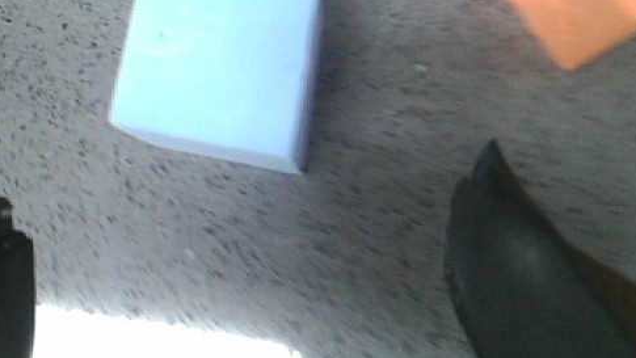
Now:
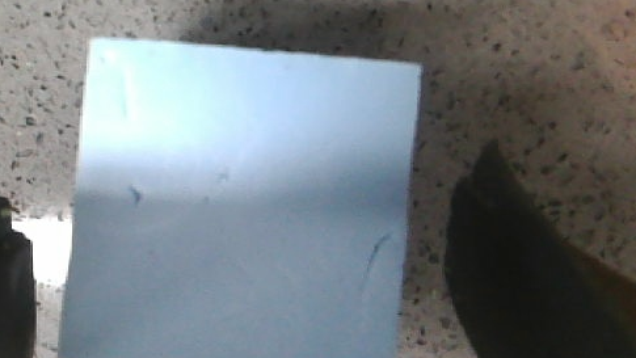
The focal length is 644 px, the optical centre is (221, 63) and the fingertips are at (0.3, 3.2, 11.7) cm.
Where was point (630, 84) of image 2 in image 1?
[477, 42]
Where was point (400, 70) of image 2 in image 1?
out of view
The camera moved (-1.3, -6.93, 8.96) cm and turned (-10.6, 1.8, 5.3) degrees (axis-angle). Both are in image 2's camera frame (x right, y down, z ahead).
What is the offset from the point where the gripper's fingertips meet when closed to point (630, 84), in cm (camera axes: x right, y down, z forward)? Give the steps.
In image 1: (477, 42)
Lens distortion: small
With the camera's turn undone = (477, 42) rotated by (10.6, -1.8, -5.3) degrees = (452, -102)
Parallax in y = -102 - 84 = -186 px
Pixels from centre = -102 - 63 = -165 px
Depth = (focal length * move down - pixels from centre * move ahead) / parallax = (644 * (-6.93) - (-165) * 8.96) / (-186) = (-4462.92 - (-1478.4)) / (-186) = -2984.52 / (-186) = 16.0 cm
Right of the camera ~ 10.0 cm
Down from the camera ~ 0.5 cm
From the fingertips = (right, down, depth) - fingertips = (10.0, 0.5, 16.0) - (0.3, 3.2, 11.7) = (9.7, -2.7, 4.3) cm
Is that point where the fingertips would close? no
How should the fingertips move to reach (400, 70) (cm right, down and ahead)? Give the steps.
In image 1: out of view, so can't triangulate
Depth ~ 11.1 cm
Right of the camera = (x - centre x) * depth / focal length = (400 - 221) * 11.1 / 644 = 3.1 cm
Down from the camera = (y - centre y) * depth / focal length = (70 - 63) * 11.1 / 644 = 0.1 cm
From the fingertips = (right, down, depth) - fingertips = (3.1, 0.1, 11.1) - (0.3, 3.2, 11.7) = (2.8, -3.1, -0.6) cm
Is that point where the fingertips would close? no
